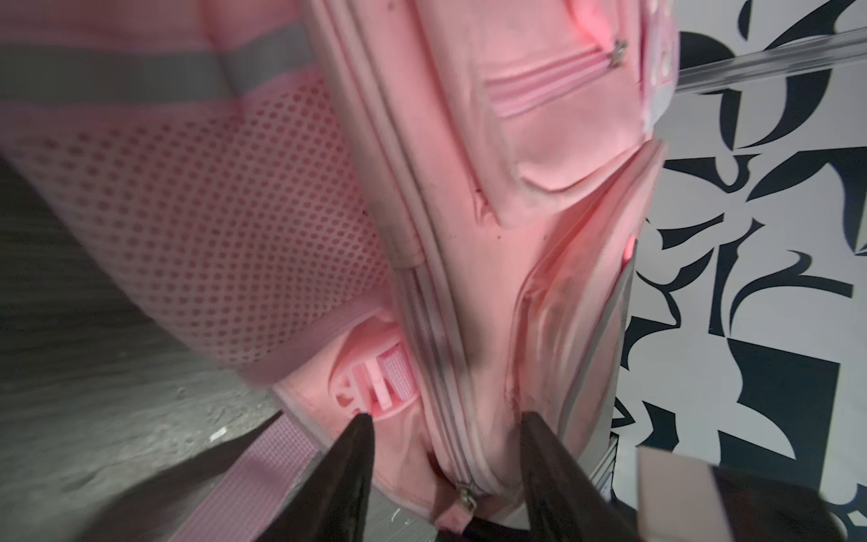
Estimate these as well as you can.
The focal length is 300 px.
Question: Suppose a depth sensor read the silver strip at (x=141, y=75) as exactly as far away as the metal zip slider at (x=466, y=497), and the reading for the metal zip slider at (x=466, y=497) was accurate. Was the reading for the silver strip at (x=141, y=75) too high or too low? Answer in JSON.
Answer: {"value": "too high"}

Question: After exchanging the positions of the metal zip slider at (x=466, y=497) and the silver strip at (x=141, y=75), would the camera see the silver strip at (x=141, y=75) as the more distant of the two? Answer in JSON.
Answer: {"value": "yes"}

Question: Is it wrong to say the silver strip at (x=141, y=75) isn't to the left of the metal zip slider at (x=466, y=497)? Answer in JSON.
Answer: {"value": "yes"}

